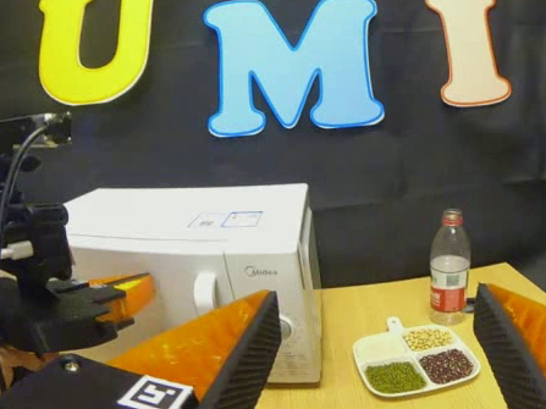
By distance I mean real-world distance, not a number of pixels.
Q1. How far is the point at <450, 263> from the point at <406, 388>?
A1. 218 millimeters.

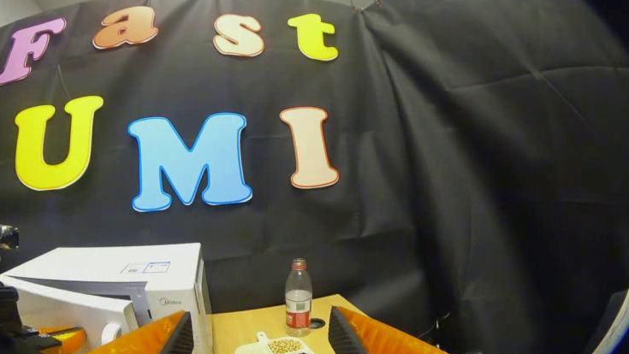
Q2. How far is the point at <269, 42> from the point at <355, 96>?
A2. 371 millimeters.

